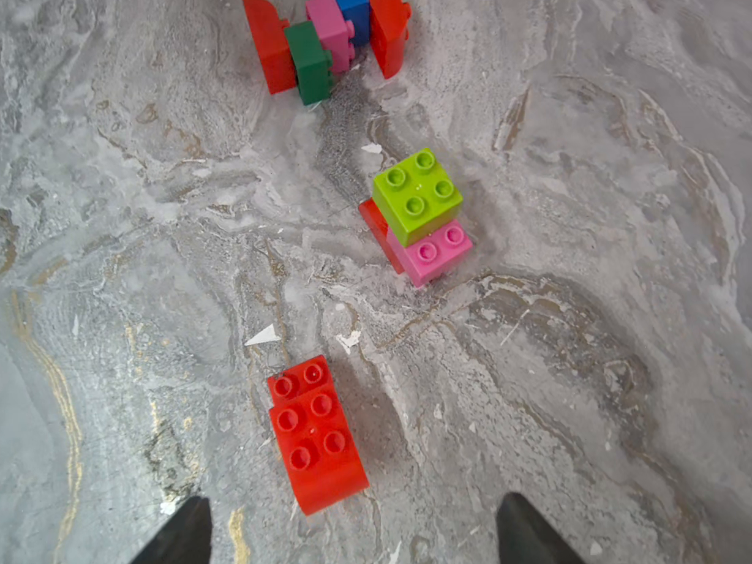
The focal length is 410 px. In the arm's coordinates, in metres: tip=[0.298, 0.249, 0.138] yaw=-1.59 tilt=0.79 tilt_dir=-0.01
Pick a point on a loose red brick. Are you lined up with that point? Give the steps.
Loose red brick: pixel (315, 432)
Going straight down, the gripper lands at: (362, 478)
Offset right in the picture ~ -0.021 m
Offset up in the picture ~ 0.019 m
Picture right, in the arm's axes = (cos(yaw), sin(yaw)) = (cos(-1.59), sin(-1.59)) = (-0.019, -1.000)
Picture up, in the arm's axes = (-sin(yaw), cos(yaw)) = (1.000, -0.019)
Move = offset right * picture right + offset up * picture up = -0.021 * (-0.019, -1.000) + 0.019 * (1.000, -0.019) = (0.019, 0.021) m
Goal = tip + move = (0.298, 0.249) + (0.019, 0.021) = (0.317, 0.270) m
Distance to move = sqrt(0.019**2 + 0.021**2) = 0.028 m
Lined up (within 0.02 m)? 0.028 >= 0.02, so no
